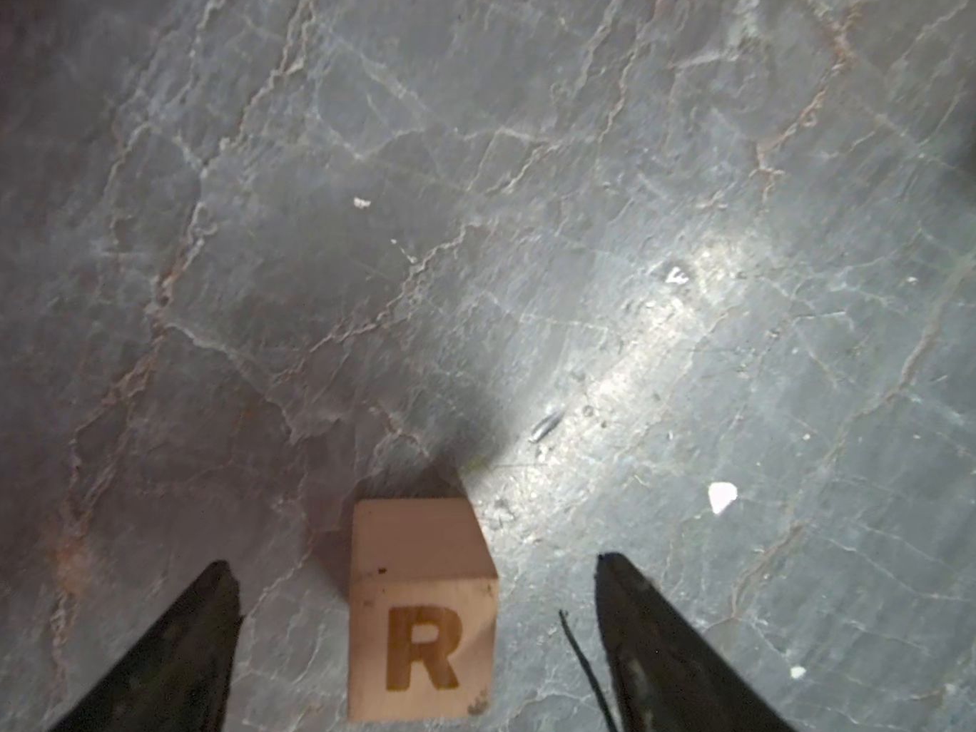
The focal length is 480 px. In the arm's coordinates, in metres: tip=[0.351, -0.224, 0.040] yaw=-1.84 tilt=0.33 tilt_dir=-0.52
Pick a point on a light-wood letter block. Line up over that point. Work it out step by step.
Light-wood letter block: at (424, 574)
Going straight down, the gripper lands at: (416, 568)
Error right in the picture ≈ 0.001 m
Error up in the picture ≈ -0.001 m
Picture right, in the arm's axes = (cos(yaw), sin(yaw)) = (cos(-1.84), sin(-1.84)) = (-0.266, -0.964)
Picture up, in the arm's axes = (-sin(yaw), cos(yaw)) = (0.964, -0.266)
Move = error right · picture right + error up · picture up = 0.001 · (-0.266, -0.964) + (-0.001) · (0.964, -0.266) = (-0.001, -0.001) m
New position = tip + move = (0.351, -0.224) + (-0.001, -0.001) = (0.350, -0.225) m
Distance to move = √((-0.001)² + (-0.001)²) = 0.001 m
Already lined up (within 0.02 m)? 0.001 < 0.02, so yes
